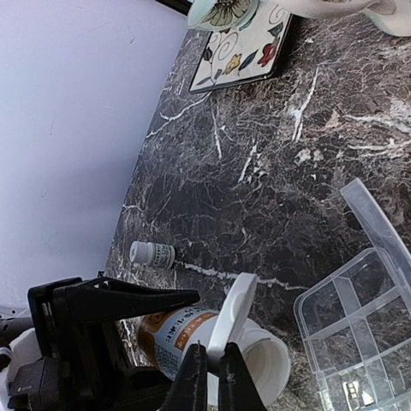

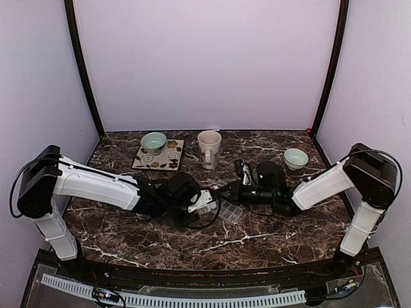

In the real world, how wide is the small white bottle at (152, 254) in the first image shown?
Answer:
3.0 cm
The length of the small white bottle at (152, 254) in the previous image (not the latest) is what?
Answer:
5.6 cm
